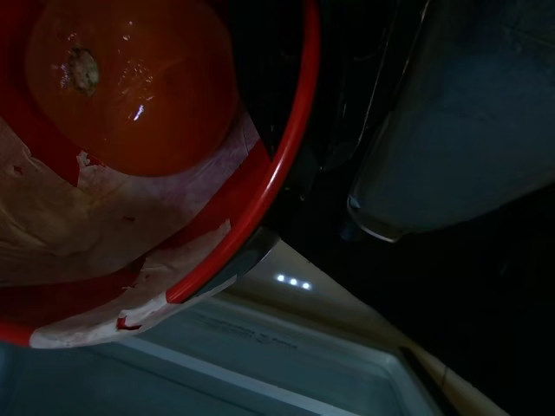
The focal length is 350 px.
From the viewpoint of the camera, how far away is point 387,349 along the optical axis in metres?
0.52

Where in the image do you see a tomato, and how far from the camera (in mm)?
(131,82), 97 mm

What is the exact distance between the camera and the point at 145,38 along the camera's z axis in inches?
3.63

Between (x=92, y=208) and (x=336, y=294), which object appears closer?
(x=92, y=208)

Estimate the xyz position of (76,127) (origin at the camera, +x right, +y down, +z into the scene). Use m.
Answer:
(-0.068, -0.029, 0.115)

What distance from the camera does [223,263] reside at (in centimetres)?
6.5

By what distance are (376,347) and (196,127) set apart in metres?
0.50

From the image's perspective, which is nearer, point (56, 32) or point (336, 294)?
point (56, 32)

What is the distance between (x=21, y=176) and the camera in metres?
0.13

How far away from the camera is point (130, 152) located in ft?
0.36

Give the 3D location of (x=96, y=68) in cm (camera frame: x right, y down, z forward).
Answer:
(-5.3, -4.3, 9.9)

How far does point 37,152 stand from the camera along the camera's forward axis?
0.13m

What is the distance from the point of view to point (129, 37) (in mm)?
93

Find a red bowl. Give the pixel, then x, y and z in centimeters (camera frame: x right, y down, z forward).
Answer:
(261, 199), at (-0.3, -0.2, 6.2)

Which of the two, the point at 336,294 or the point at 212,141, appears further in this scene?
the point at 336,294

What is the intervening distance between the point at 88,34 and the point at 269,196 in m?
0.08

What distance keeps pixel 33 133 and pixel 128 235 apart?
2.09 inches

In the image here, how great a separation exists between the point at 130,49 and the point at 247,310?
47.4 cm

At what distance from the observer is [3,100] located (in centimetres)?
12.1
